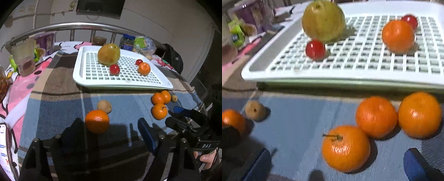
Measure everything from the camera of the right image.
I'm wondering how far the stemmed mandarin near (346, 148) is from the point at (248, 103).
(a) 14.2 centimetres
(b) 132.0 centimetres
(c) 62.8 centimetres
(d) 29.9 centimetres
a

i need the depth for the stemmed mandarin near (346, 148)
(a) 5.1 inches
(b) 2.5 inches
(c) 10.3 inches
a

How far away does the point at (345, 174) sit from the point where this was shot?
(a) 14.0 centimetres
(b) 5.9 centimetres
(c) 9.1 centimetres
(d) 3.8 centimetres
a

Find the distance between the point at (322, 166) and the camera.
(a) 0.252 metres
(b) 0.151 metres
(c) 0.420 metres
b

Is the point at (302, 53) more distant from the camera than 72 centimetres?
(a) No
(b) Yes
a

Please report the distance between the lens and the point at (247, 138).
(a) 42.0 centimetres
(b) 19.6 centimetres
b

